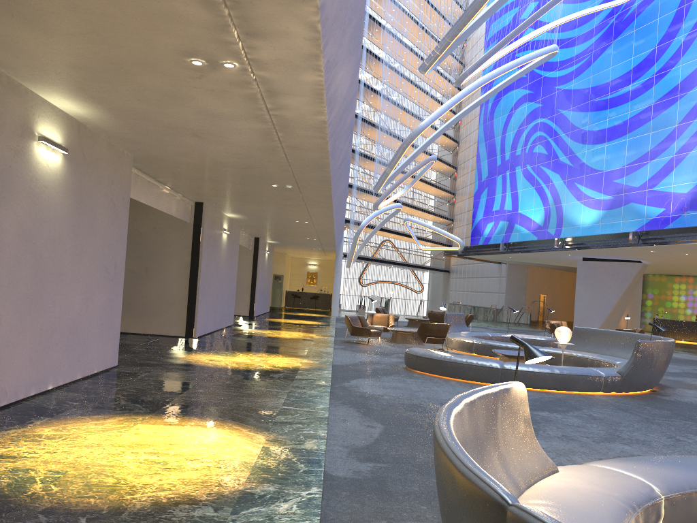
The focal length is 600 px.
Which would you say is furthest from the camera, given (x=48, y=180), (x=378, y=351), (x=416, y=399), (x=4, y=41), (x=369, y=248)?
(x=369, y=248)

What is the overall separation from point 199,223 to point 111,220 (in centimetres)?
613

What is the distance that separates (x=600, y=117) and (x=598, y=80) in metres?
2.00

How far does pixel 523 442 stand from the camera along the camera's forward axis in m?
3.94

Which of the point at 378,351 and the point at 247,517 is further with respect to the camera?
the point at 378,351

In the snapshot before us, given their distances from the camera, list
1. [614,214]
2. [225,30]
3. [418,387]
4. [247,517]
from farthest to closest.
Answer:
[614,214] > [418,387] > [225,30] > [247,517]

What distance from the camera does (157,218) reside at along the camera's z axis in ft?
50.0

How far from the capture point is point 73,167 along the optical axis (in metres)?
7.73

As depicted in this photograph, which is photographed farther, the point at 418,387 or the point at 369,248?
the point at 369,248

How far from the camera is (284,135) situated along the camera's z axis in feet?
25.8

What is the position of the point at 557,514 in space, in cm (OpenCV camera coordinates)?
(110, 122, 318)

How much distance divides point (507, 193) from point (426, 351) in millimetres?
27880

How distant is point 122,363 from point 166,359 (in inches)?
41.4

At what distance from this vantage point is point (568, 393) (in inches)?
408

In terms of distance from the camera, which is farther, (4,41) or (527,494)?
(4,41)

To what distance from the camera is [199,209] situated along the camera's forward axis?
15.2 m

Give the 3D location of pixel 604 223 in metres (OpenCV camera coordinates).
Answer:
(12.36, -2.82, 29.11)

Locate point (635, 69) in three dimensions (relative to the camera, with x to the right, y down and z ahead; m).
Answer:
(13.27, -9.85, 27.91)

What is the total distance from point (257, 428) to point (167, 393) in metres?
2.10

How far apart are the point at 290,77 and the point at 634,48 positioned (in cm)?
2788

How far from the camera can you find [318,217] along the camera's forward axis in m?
17.0

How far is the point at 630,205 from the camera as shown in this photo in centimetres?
2759

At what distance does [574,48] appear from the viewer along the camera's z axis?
106 ft
